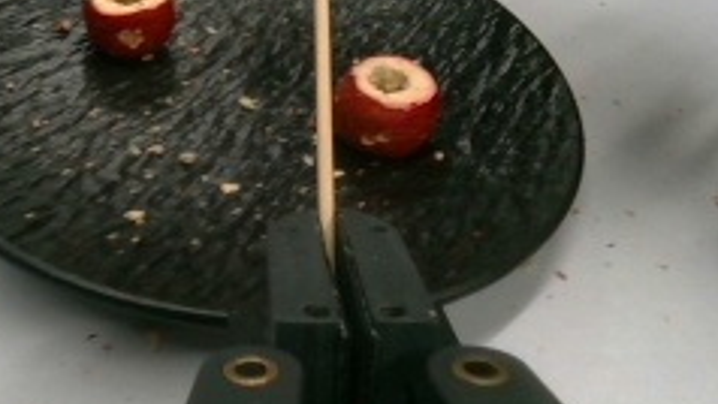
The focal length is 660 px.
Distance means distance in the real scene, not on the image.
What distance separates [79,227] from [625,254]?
158mm

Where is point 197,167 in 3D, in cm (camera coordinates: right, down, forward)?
(-4.5, -1.0, 17.9)

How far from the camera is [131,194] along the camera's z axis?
0.163 meters

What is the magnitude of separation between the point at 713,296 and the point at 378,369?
6.37 inches

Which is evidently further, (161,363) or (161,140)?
(161,140)

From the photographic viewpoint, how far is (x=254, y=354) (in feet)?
0.239

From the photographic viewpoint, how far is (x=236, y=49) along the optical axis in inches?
8.90

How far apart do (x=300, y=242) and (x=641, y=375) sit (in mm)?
119

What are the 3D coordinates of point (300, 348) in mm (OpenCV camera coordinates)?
(-7, 17, 77)

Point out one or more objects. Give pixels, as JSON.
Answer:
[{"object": "thin wooden skewer", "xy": [321, 49]}]

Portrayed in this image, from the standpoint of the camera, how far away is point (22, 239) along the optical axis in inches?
5.26

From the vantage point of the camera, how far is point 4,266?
0.153m

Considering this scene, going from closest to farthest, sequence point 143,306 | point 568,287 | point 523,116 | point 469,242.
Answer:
point 143,306 < point 469,242 < point 568,287 < point 523,116

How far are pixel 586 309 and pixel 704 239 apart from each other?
59 millimetres

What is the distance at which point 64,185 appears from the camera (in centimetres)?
15.7

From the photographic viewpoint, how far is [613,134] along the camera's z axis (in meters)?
0.254

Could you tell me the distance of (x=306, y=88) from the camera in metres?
0.219

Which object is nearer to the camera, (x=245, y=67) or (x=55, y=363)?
(x=55, y=363)
